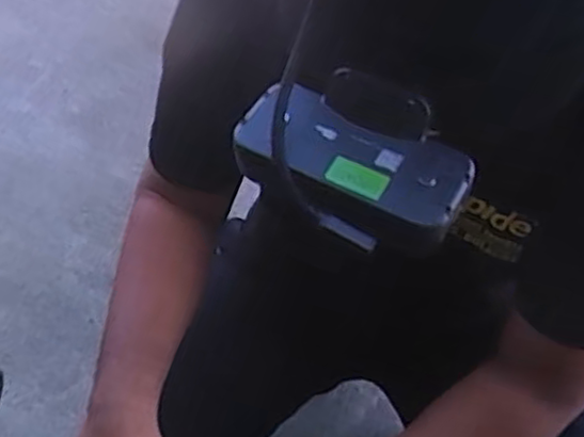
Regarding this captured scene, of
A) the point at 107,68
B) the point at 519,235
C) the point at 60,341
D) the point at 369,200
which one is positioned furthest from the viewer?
the point at 107,68

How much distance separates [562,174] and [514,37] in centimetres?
10.7

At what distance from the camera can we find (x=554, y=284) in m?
0.573

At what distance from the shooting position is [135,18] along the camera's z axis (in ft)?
5.264

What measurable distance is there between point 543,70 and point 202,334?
1.867 ft

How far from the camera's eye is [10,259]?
3.975ft

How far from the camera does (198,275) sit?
687mm

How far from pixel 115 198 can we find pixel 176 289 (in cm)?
67.1

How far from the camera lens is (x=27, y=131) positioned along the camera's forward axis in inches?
54.15

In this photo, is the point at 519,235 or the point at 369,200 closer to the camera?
the point at 369,200

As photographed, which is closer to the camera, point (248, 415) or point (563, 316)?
point (563, 316)

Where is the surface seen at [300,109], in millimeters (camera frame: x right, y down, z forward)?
(4, -50, 330)

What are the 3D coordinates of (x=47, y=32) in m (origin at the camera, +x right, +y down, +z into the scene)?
(-0.528, -0.402, 1.542)

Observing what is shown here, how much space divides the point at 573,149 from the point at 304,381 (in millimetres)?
494

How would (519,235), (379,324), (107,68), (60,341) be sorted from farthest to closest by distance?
(107,68)
(60,341)
(379,324)
(519,235)

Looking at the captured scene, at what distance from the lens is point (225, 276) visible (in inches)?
35.79

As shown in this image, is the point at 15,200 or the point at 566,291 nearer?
the point at 566,291

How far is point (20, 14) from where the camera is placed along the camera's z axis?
1.565 metres

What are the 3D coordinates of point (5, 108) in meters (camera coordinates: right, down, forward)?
(-0.563, -0.217, 1.410)

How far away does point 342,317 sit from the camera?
0.883 m

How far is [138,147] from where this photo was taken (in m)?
1.376

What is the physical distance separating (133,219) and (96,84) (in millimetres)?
853

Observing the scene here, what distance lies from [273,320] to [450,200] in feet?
2.058
